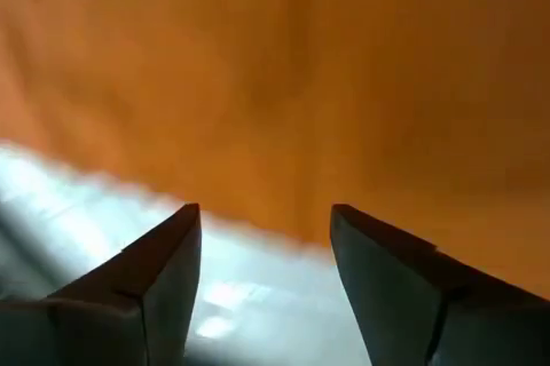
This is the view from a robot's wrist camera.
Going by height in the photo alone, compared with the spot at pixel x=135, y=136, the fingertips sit lower.
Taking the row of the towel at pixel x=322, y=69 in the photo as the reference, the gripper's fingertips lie below it.
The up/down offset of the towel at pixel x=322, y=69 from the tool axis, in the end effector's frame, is 0.044 meters up.
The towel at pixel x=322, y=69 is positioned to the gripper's right.
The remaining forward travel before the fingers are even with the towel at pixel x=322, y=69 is 0.021 meters.
